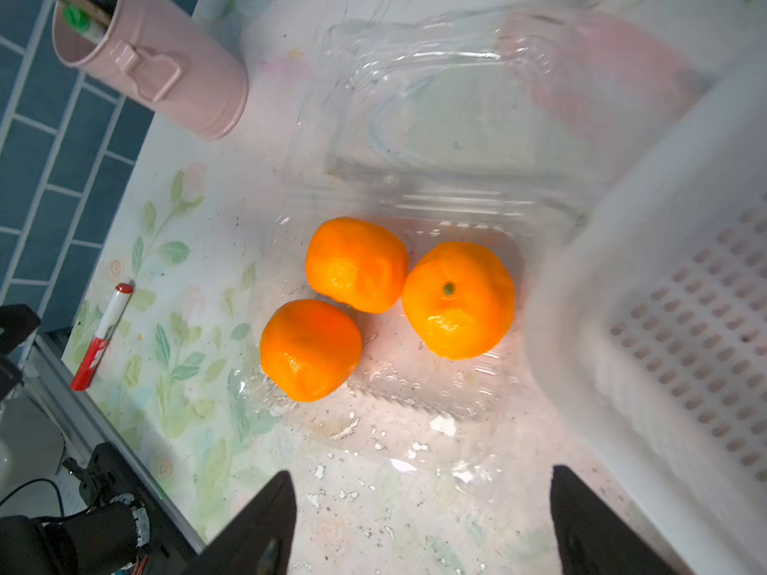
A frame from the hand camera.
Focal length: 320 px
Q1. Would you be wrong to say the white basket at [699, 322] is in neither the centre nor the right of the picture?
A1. Yes

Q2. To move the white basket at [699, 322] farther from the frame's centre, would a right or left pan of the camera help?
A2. Left

